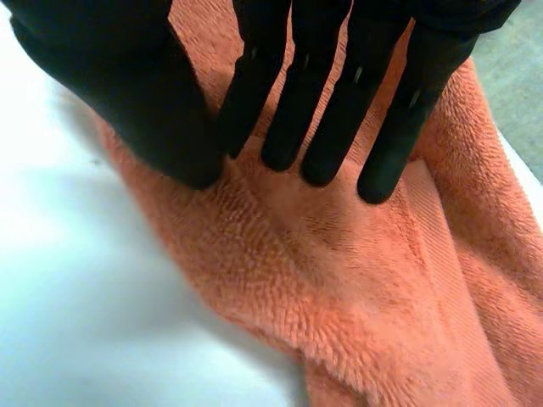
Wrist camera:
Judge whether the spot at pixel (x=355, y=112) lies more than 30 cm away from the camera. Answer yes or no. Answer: no
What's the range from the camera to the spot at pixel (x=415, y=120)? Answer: about 12.6 cm
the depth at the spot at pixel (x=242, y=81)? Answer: about 13.4 cm
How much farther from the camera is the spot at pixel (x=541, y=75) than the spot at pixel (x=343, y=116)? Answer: about 48.9 cm
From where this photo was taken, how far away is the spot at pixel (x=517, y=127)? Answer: about 63.8 cm
